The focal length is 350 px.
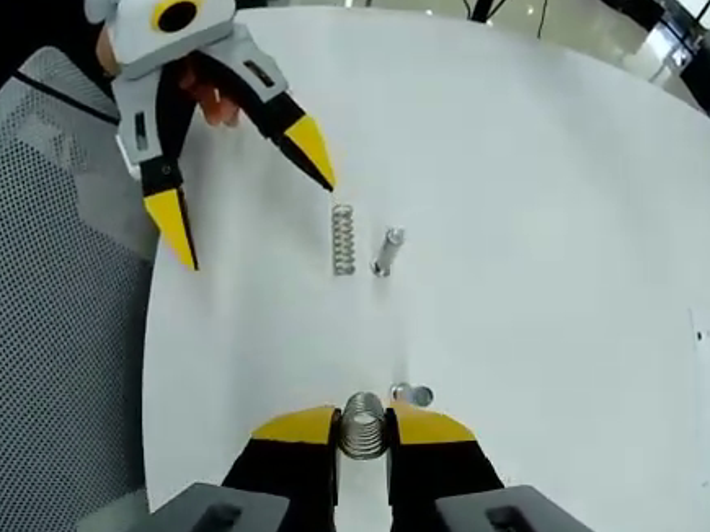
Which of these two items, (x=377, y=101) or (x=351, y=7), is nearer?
(x=377, y=101)

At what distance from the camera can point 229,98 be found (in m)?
0.211

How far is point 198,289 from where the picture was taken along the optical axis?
0.788ft

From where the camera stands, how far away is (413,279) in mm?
256

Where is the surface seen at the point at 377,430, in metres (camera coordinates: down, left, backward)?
(0.055, -0.008, -0.107)

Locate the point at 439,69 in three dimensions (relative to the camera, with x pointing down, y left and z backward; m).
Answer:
(-0.230, -0.100, -0.350)

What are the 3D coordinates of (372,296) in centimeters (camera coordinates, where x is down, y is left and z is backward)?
(2.2, -1.3, -24.9)

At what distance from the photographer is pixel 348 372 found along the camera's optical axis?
0.229m

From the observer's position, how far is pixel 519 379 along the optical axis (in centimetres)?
23.4

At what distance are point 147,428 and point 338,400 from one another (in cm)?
14.4

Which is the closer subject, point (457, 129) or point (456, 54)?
point (457, 129)

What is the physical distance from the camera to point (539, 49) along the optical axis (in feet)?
1.323

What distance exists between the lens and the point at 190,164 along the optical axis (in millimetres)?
279

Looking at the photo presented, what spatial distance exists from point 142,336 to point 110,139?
0.170 meters

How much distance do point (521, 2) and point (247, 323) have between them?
297.7cm

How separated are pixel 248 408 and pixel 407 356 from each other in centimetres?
11.6

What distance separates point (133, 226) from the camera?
0.245 metres

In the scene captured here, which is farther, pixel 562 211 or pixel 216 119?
pixel 562 211

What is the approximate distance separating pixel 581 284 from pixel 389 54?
0.326 meters

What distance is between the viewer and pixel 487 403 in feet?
0.743

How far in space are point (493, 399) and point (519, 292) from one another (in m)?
0.088

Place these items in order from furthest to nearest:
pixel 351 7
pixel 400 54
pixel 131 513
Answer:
1. pixel 351 7
2. pixel 400 54
3. pixel 131 513

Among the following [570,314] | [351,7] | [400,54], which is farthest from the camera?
[351,7]
